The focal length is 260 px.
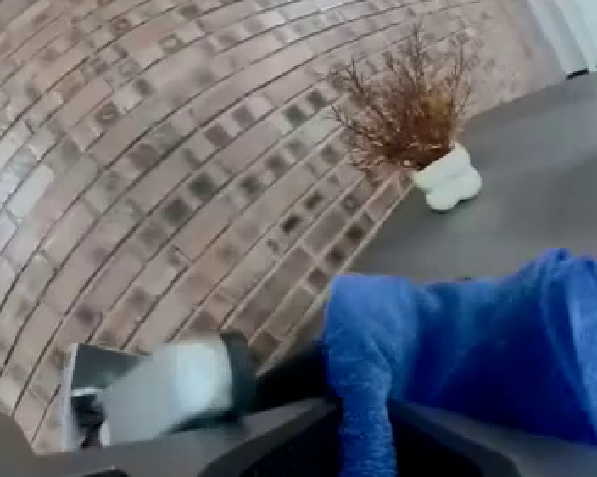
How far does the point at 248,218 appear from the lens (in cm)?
53.4

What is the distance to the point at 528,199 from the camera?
0.23 m

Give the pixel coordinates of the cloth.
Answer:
(492, 343)

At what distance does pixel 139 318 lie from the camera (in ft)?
1.49

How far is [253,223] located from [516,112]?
0.65 meters

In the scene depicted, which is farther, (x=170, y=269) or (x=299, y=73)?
(x=299, y=73)

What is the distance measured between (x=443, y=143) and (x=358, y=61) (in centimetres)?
50.2

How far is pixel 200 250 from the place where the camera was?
0.50 meters

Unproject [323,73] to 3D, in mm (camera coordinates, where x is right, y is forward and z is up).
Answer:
(47, 610, 423)

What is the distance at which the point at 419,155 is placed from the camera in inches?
13.07

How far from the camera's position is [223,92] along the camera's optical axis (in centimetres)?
52.6

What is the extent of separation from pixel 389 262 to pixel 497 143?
34.0 centimetres

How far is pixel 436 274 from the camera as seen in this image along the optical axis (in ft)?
0.89

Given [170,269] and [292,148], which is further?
[292,148]

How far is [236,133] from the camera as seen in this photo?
53.3 centimetres

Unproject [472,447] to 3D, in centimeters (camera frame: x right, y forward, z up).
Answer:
(4.7, 4.8, -6.0)

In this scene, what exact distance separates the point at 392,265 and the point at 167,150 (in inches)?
18.43

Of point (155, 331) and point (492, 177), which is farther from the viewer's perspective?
point (155, 331)
